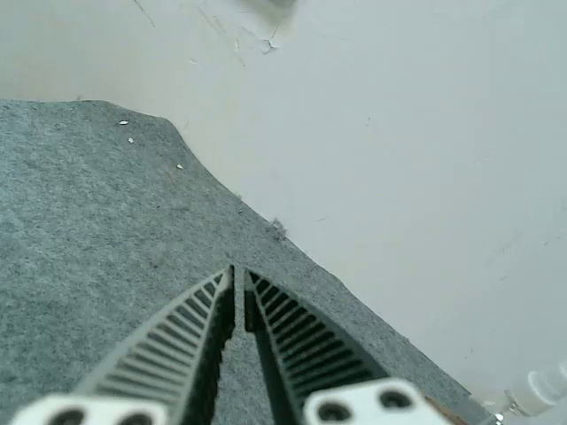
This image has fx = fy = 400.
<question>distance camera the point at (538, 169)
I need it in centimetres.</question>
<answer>45.3</answer>
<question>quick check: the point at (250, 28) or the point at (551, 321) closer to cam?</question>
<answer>point at (551, 321)</answer>
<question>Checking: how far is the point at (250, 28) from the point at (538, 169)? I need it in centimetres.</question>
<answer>41.6</answer>
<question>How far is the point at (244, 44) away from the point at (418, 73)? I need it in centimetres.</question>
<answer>25.1</answer>
